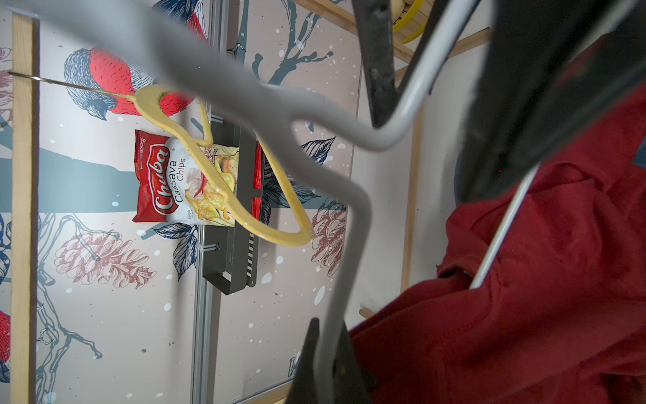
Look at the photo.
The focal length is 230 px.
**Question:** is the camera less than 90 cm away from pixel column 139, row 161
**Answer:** yes

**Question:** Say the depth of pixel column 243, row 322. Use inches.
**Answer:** around 25.8 in

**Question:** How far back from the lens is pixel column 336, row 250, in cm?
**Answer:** around 78.9 cm

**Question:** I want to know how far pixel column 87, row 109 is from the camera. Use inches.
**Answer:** around 17.4 in

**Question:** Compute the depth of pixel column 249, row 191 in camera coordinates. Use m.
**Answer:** around 0.452 m

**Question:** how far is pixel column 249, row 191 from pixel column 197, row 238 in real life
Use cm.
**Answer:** around 23.4 cm

